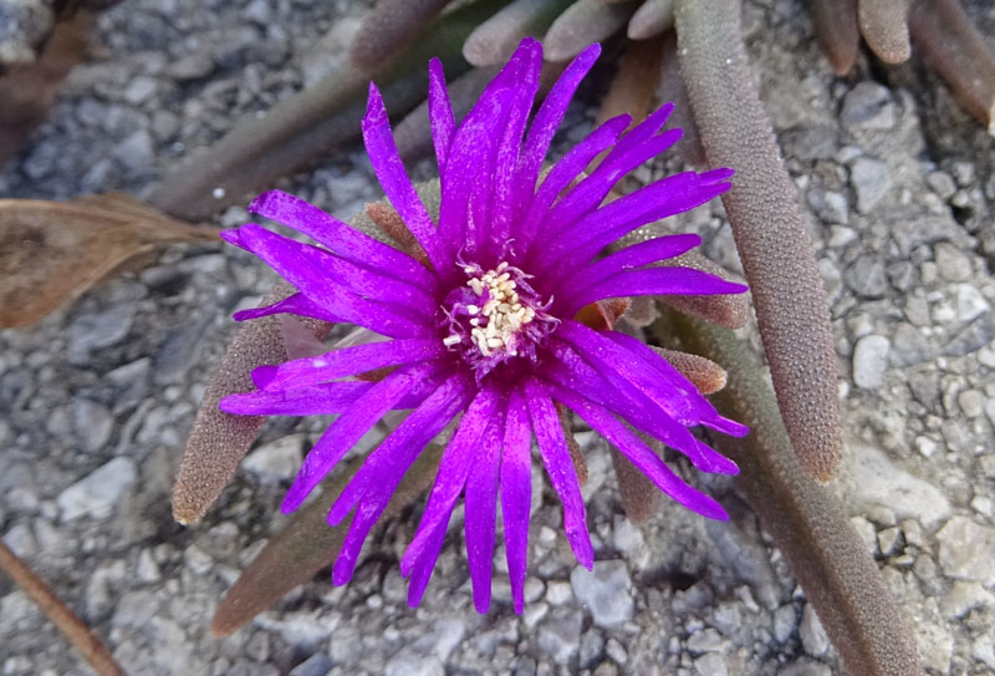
<question>Quick check: how far is the ice plant flower near (490, 323) from the white stamen cluster near (496, 311)?</question>
<answer>roughly 0.1 centimeters</answer>
<question>Compute the depth of the white stamen cluster near (496, 311) in camera coordinates.</question>
<answer>About 10.8 centimeters.</answer>
<question>What's your best estimate of how long the magenta petal near (516, 492) is?</question>
<answer>It's about 1.6 centimeters long.</answer>
<question>Quick check: width of the magenta petal near (516, 492)?</question>
<answer>About 0.2 centimeters.</answer>
<question>I'd like to know the width of the ice plant flower near (490, 323).</question>
<answer>Best guess: 4.3 centimeters.</answer>
<question>i need the depth for the ice plant flower near (490, 323)</question>
<answer>Roughly 10.8 centimeters from the viewpoint.</answer>
